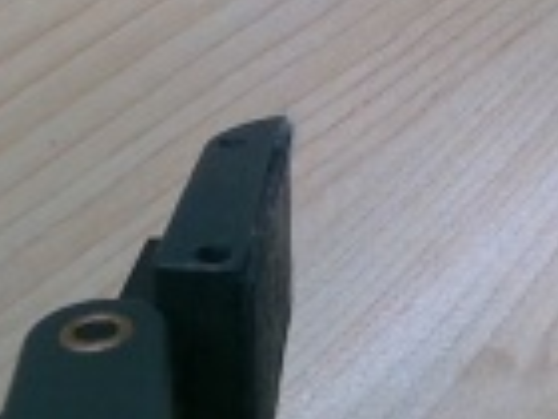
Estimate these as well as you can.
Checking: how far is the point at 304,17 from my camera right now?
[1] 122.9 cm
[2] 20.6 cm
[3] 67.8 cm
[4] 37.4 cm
[2]
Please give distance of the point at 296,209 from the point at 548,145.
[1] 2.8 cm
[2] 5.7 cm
[2]
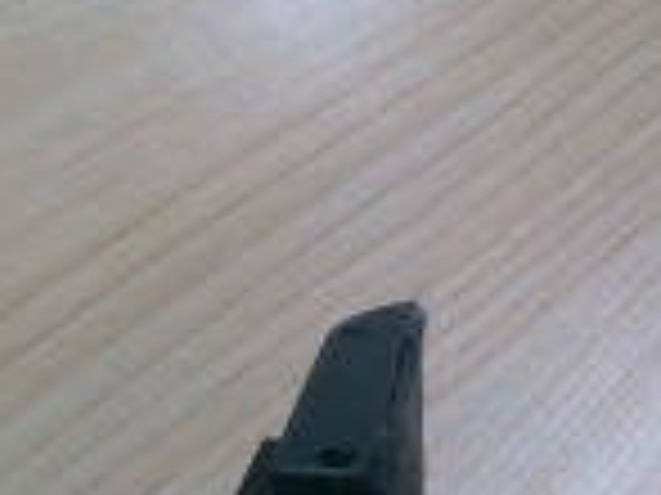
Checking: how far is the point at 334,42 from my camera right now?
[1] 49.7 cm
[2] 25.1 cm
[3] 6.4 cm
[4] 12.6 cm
[2]
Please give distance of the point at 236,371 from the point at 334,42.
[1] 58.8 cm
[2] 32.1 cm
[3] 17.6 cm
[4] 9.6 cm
[4]
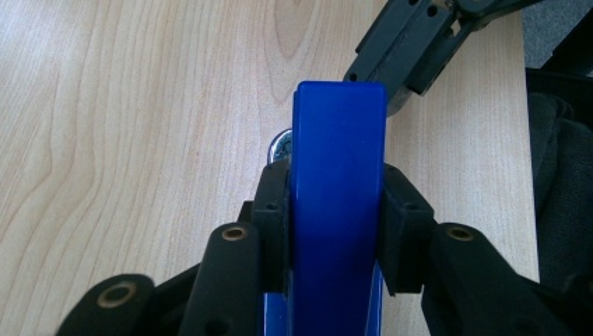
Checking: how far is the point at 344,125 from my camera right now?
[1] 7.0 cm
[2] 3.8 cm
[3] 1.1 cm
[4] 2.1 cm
[1]
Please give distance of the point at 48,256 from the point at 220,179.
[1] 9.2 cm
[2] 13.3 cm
[1]
